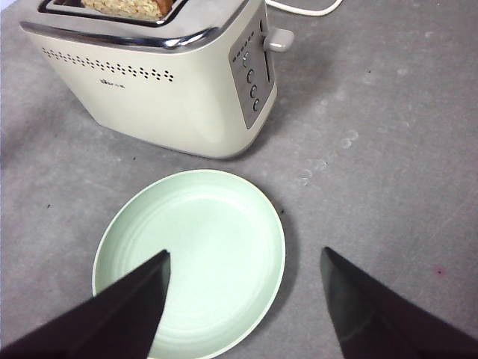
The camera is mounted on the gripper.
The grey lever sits 28.3 cm from the gripper's fingertips.
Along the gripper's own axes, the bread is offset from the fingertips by 11.0 cm to the left, 10.3 cm up and 25.0 cm forward.
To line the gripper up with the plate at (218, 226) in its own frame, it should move 3.0 cm to the left and 11.6 cm down.
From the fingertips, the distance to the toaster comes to 22.8 cm.
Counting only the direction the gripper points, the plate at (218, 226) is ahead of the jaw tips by 23.0 cm.
